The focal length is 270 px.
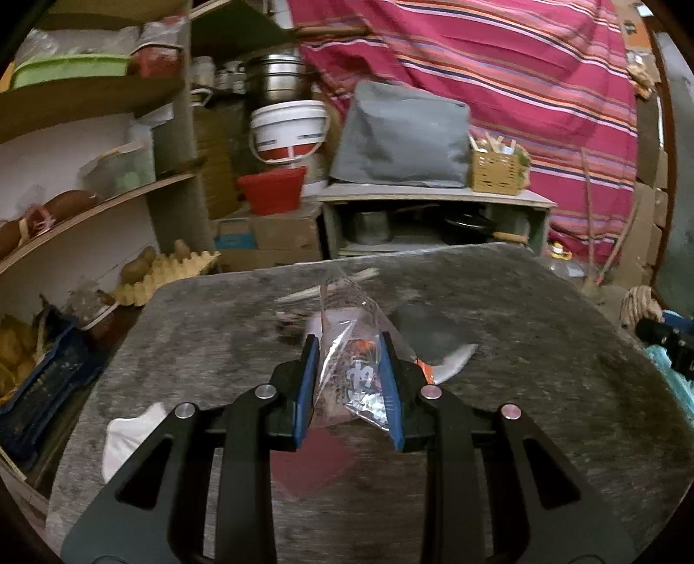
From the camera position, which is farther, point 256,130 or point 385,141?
point 256,130

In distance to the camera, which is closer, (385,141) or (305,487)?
(305,487)

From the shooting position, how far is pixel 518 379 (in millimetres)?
211

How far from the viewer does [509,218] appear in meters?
0.802

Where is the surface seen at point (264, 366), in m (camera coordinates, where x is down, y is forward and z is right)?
(0.097, 0.270, -0.089)

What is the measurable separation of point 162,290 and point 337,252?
1.866 feet

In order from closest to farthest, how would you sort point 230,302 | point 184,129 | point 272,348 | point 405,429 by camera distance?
point 405,429 < point 272,348 < point 230,302 < point 184,129

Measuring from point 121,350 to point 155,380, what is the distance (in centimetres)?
12.1

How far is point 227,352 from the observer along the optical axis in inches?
11.38

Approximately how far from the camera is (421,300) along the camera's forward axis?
0.353m

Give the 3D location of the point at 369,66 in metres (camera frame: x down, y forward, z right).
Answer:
(-0.851, 0.837, 0.091)

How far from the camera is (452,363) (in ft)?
0.782

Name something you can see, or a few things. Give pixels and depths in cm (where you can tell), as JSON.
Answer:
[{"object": "worktop", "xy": [541, 391], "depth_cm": 19.0}, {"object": "clear plastic wrapper", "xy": [347, 360]}]

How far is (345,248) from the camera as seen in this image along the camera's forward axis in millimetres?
917

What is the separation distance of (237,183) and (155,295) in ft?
1.542

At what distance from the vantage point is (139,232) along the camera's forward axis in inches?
27.65

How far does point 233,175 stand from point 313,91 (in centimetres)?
52.0

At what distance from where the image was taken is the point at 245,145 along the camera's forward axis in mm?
947
